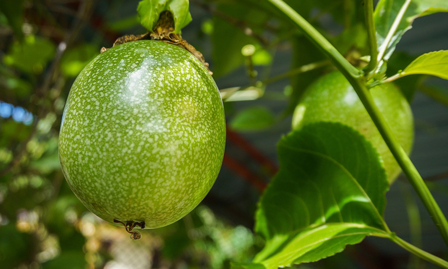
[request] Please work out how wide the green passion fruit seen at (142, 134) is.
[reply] 57 mm
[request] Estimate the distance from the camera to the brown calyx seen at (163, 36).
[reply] 229 mm
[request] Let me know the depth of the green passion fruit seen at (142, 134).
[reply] 197 mm
